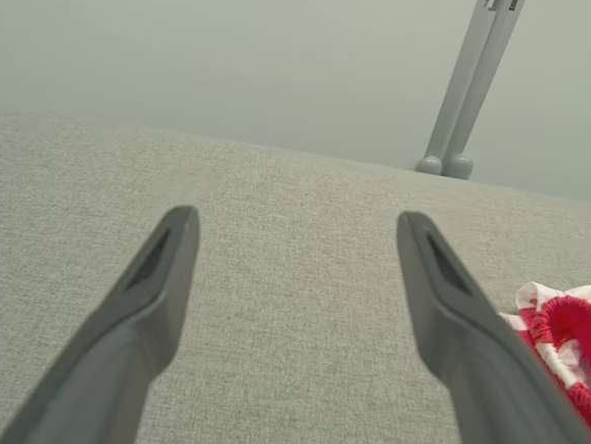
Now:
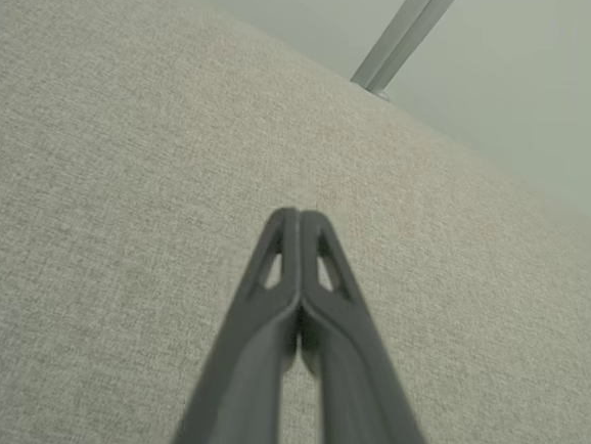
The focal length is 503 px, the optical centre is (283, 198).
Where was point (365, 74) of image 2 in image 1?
[439, 142]
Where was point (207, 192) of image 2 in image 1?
[294, 379]
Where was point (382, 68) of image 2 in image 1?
[454, 132]
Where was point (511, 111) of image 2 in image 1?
out of view
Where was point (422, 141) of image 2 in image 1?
[518, 219]
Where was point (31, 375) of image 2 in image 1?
out of view
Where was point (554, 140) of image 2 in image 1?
out of view
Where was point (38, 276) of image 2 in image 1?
out of view
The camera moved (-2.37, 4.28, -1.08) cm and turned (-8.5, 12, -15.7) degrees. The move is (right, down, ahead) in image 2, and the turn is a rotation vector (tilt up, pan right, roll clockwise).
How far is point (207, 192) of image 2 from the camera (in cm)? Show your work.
Same point in image 1: (294, 379)
Lens distortion: small
Corrected for the turn = (294, 379) rotated by (8.5, -12, 15.7) degrees = (151, 285)
Parallax in y = 285 - 192 = 93 px
Pixels from centre = 285 - 198 = 87 px
Depth = (focal length × move down - pixels from centre × move ahead) / parallax = (503 × 4.28 - 87 × (-1.08)) / 93 = (2152.84 - (-93.96)) / 93 = 2246.8 / 93 = 24.2 cm
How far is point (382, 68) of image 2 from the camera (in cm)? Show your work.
Same point in image 1: (454, 132)
Lens distortion: small
Corrected for the turn = (454, 132) rotated by (8.5, -12, 15.7) degrees = (367, 94)
Parallax in y = 94 - 68 = 26 px
Pixels from centre = 94 - 198 = -104 px
Depth = (focal length × move down - pixels from centre × move ahead) / parallax = (503 × 4.28 - (-104) × (-1.08)) / 26 = (2152.84 - 112.32) / 26 = 2040.52 / 26 = 78.5 cm
